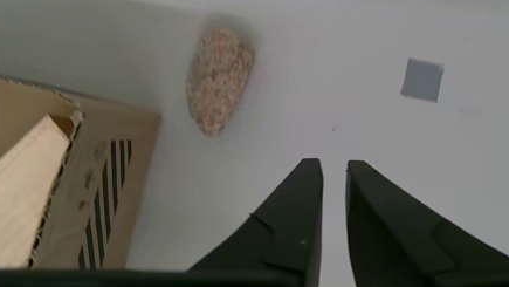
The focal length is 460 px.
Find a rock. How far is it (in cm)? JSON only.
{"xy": [221, 63], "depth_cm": 30.2}
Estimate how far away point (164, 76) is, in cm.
32.5
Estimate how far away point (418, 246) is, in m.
0.065
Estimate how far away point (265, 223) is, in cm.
7.2
